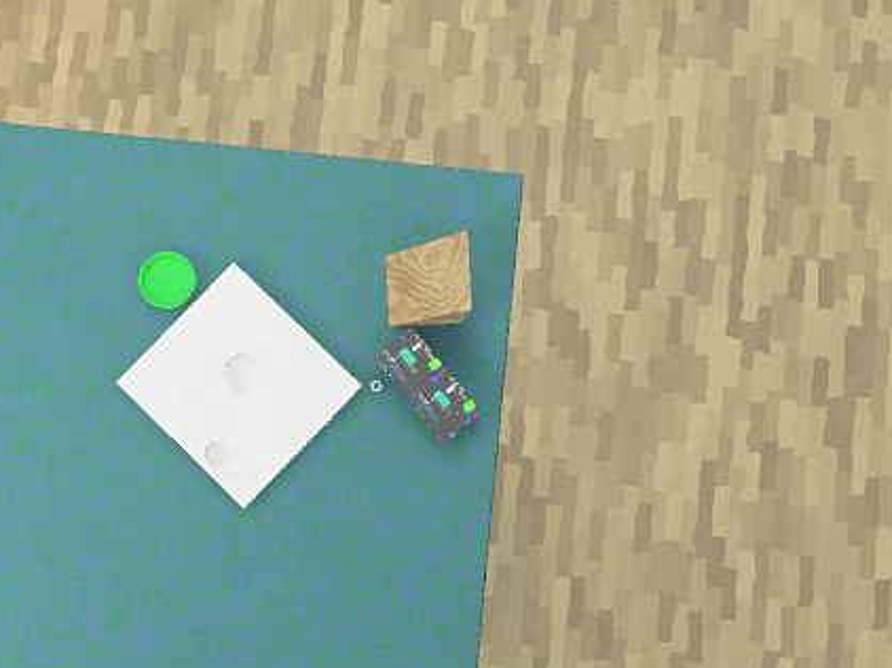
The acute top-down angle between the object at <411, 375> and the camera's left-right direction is 51 deg.
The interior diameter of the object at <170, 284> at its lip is 0.05 metres.
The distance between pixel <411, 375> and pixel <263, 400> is 0.15 metres.
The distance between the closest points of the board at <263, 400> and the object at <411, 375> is 0.03 metres.
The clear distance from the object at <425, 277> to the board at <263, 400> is 0.06 metres.
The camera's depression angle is 83 deg.
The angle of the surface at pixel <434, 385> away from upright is 90 deg.
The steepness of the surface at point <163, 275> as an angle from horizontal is 1 deg.
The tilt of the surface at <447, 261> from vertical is 34 deg.
